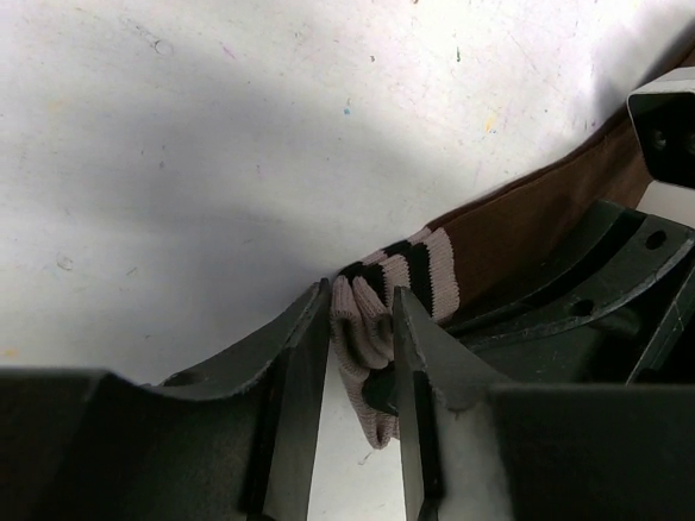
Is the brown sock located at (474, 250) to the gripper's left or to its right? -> Right, no doubt.
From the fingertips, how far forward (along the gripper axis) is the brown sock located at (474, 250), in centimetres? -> That'd be 3.3 centimetres.
